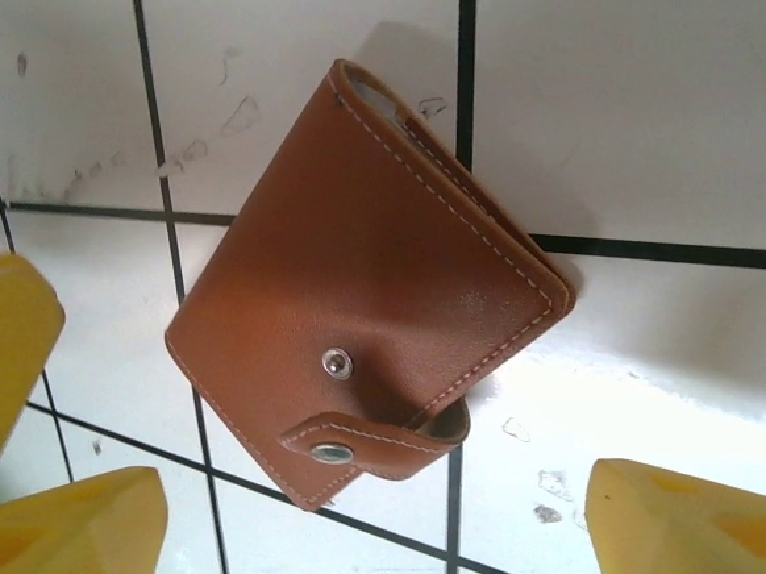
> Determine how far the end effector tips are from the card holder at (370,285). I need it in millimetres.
45 mm from the fingertips.
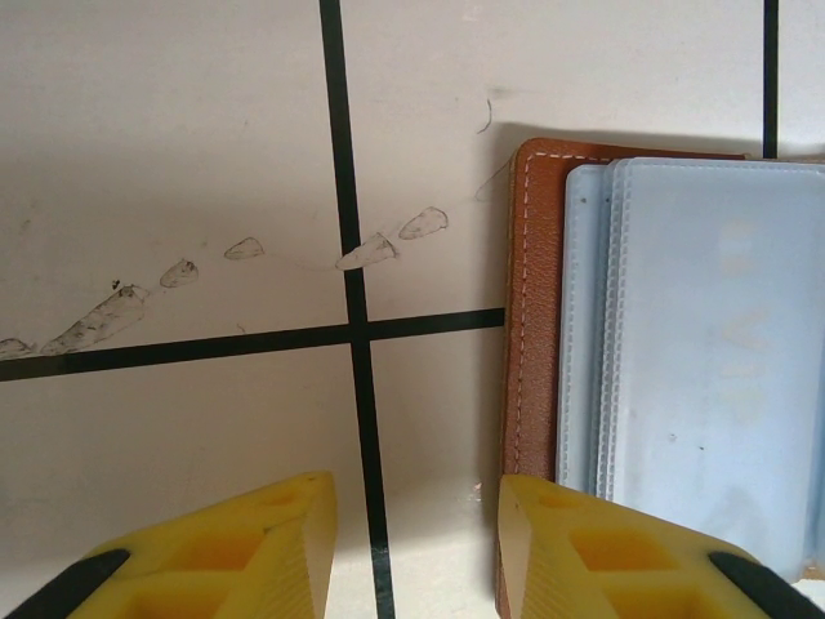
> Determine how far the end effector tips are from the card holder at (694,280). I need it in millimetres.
72 mm from the fingertips.
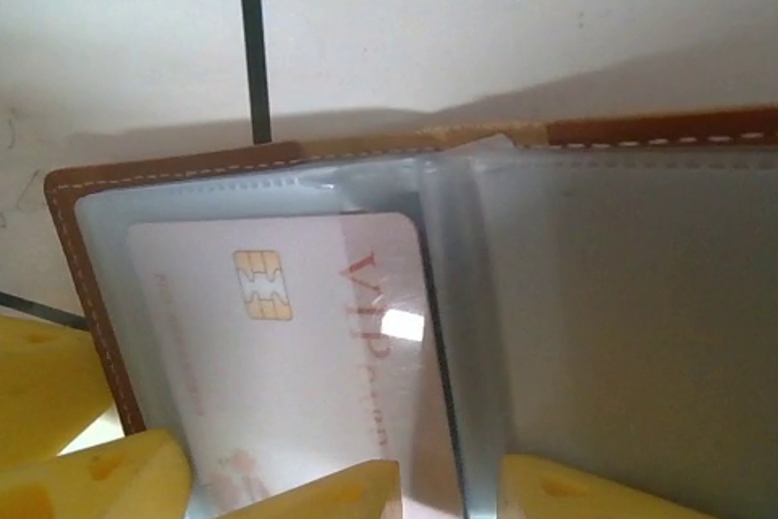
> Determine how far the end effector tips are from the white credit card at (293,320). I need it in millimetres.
34 mm from the fingertips.
